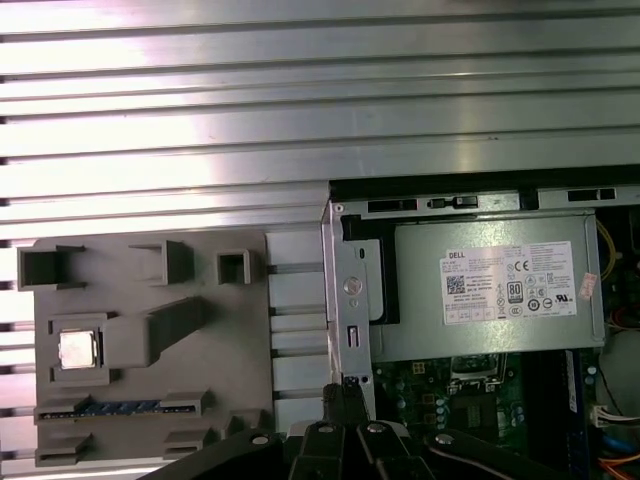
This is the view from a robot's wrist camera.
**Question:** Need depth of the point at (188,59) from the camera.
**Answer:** 38.6 centimetres

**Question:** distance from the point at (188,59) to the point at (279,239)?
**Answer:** 19.9 centimetres

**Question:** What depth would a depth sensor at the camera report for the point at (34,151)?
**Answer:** 37.9 centimetres

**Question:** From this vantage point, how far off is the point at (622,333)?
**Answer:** 37.5 centimetres

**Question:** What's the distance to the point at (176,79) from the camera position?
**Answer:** 38.5 centimetres

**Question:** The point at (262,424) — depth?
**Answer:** 36.7 centimetres

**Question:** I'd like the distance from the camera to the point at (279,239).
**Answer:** 38.1 centimetres

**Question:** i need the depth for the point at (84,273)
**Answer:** 37.0 centimetres

